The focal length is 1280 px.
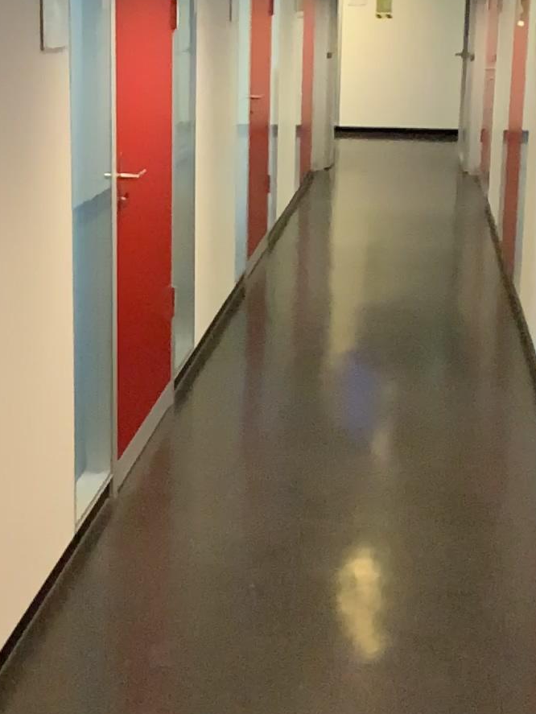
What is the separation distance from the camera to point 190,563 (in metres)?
3.82

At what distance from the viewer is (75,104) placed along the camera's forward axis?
12.3 ft

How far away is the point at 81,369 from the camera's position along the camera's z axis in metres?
4.01

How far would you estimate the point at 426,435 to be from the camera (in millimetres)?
4851

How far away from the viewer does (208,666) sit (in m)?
3.26

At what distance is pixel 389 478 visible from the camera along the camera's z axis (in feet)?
14.6

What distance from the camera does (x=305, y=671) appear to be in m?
3.24

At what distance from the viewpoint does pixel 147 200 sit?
4758 mm
